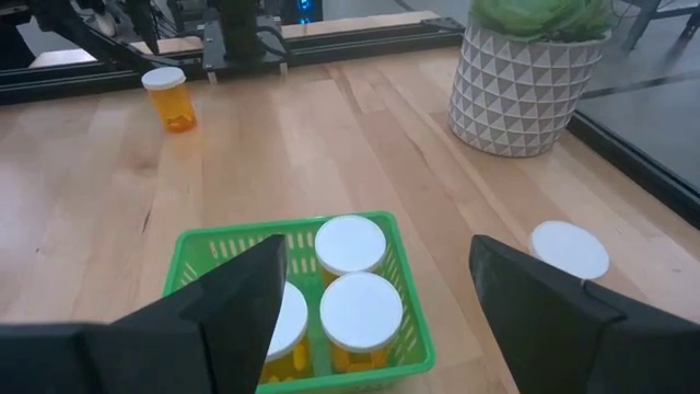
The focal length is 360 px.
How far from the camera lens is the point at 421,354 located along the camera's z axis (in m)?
0.186

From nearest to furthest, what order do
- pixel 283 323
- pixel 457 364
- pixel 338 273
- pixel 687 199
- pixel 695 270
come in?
pixel 283 323 < pixel 338 273 < pixel 457 364 < pixel 695 270 < pixel 687 199

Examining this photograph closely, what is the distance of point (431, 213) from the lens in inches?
13.10

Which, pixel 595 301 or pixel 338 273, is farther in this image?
pixel 338 273

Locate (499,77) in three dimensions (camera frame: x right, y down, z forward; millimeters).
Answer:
(147, -115, 341)

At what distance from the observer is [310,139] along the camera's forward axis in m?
0.420

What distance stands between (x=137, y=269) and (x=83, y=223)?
8.9cm

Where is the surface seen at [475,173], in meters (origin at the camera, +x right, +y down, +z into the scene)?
(0.134, -0.024, 0.374)

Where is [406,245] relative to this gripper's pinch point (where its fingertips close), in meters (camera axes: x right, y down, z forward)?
(0.040, 0.024, 0.197)

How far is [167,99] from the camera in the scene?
40.4cm

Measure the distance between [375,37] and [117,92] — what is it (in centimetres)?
41.1

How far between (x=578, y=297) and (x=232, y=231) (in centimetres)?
22.2

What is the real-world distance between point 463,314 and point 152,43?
48.1 centimetres

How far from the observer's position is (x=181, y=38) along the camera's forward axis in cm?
62.5

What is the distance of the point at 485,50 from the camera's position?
0.338 metres

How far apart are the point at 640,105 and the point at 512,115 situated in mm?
2660

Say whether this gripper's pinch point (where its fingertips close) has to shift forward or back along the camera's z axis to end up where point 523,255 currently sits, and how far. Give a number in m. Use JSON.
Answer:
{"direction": "back", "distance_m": 0.021}

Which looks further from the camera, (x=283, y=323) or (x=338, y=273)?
(x=338, y=273)

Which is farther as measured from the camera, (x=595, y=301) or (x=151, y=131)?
(x=151, y=131)

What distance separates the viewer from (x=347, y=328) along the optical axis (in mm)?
182

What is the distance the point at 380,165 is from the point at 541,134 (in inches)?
6.70

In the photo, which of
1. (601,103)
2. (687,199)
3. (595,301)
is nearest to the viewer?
(595,301)

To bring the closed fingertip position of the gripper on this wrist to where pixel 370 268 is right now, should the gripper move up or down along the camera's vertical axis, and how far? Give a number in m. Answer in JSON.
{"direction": "down", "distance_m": 0.024}

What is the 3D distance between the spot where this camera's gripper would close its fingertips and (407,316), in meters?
0.110

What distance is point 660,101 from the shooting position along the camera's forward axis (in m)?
2.338

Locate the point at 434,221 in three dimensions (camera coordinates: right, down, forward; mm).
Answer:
(80, 23, 326)

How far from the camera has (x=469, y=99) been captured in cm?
37.7
